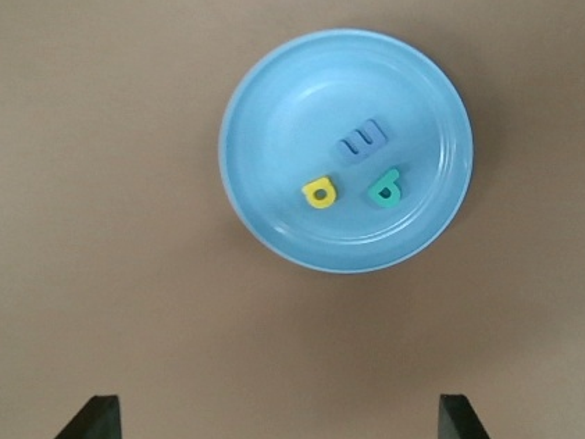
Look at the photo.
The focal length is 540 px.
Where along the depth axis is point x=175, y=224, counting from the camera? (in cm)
48.2
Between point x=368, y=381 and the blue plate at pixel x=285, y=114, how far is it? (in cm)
27.0
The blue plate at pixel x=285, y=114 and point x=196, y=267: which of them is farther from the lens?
point x=196, y=267
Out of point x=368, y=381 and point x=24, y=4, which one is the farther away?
point x=368, y=381
